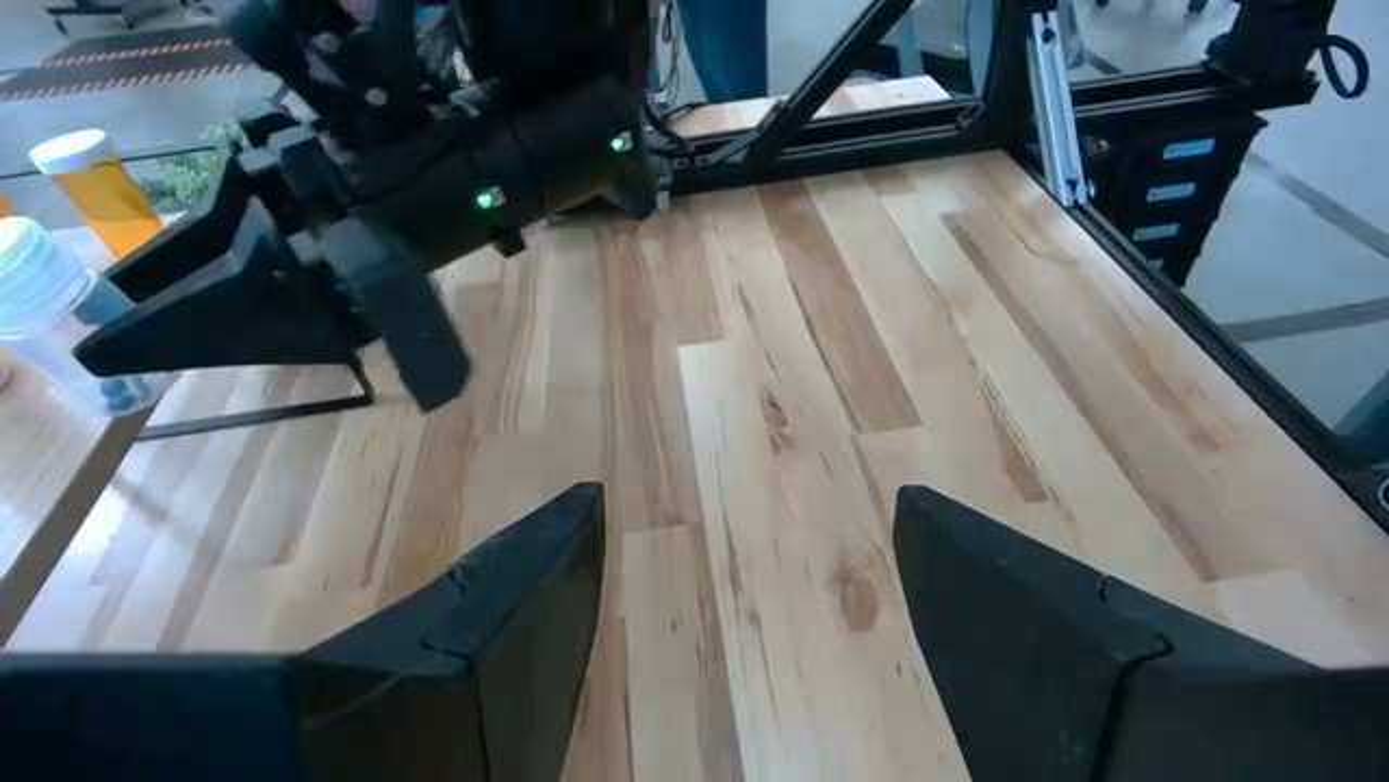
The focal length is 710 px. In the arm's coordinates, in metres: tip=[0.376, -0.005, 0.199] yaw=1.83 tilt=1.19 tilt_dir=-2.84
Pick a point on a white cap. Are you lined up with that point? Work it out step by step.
White cap: pixel (70, 153)
Where the gripper would land if it went straight down: below the image
Error right in the image ≈ -0.258 m
Error up in the image ≈ 0.198 m
Image right, in the arm's axes = (cos(yaw), sin(yaw)) = (cos(1.83), sin(1.83)) = (-0.256, 0.967)
Image up, in the arm's axes = (-sin(yaw), cos(yaw)) = (-0.967, -0.256)
Move = error right × image right + error up × image up = -0.258 × (-0.256, 0.967) + 0.198 × (-0.967, -0.256) = (-0.125, -0.300) m
Target = tip + move = (0.376, -0.005) + (-0.125, -0.300) = (0.251, -0.305) m
Distance to move = √((-0.125)² + (-0.300)²) = 0.325 m
Lined up (within 0.02 m)? 0.325 ≥ 0.02, so no
